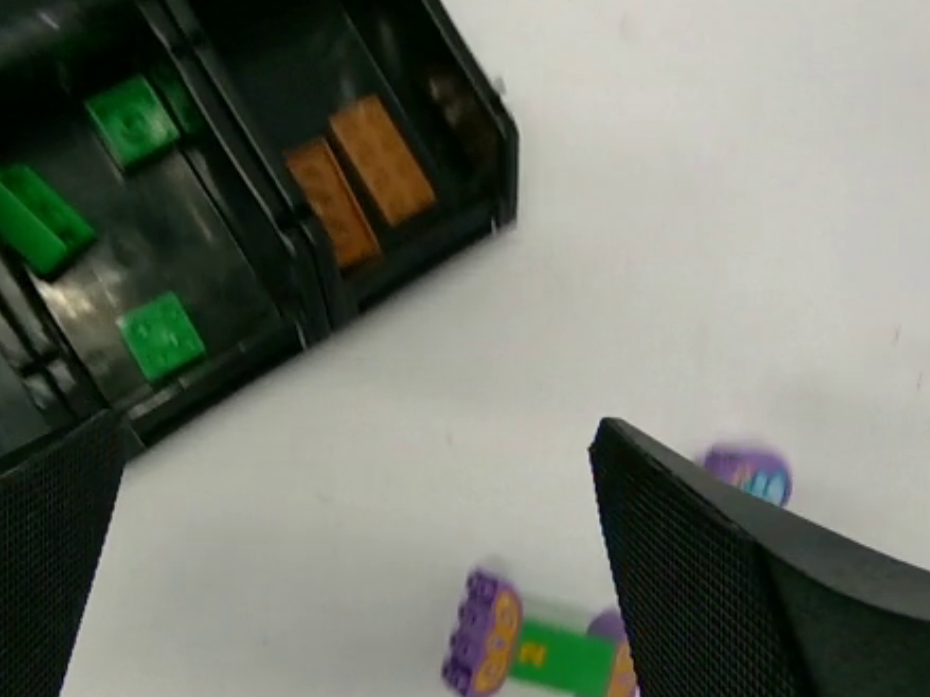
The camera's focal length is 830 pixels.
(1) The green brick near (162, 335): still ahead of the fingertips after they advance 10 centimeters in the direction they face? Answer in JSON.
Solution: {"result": true}
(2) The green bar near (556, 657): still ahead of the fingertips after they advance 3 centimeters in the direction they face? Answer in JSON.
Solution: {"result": true}
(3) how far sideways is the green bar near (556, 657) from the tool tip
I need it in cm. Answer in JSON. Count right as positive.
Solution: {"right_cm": 9.4}
